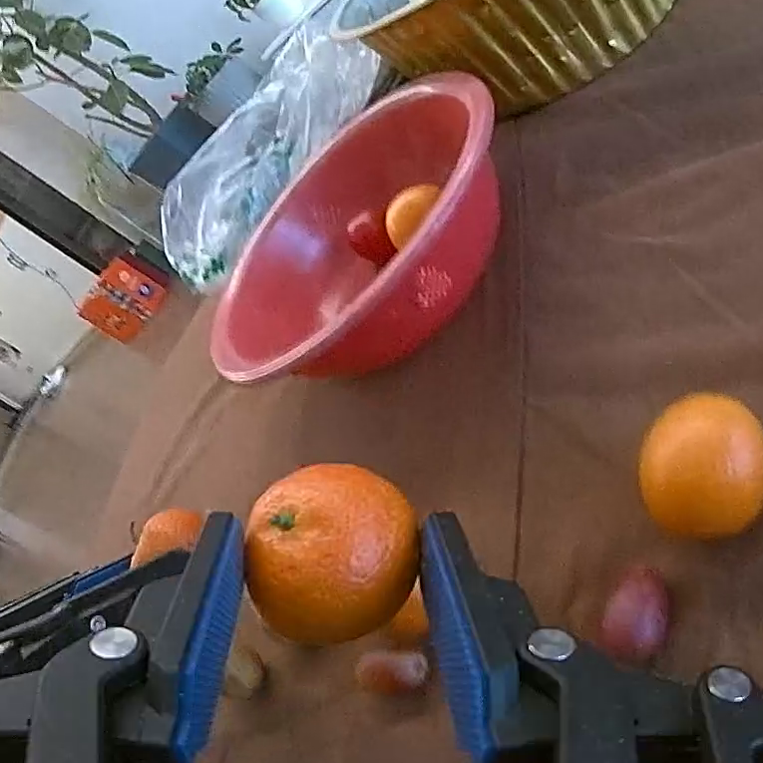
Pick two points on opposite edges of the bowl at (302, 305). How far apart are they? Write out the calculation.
Real size: about 15.3 cm
Edge pixels: (251, 382), (493, 116)
Size in the image = sqrt((493 - 251)^2 + (382 - 116)^2) = 360 px
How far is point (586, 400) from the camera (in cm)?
19.4
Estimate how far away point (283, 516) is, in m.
0.12
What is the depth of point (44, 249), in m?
3.40
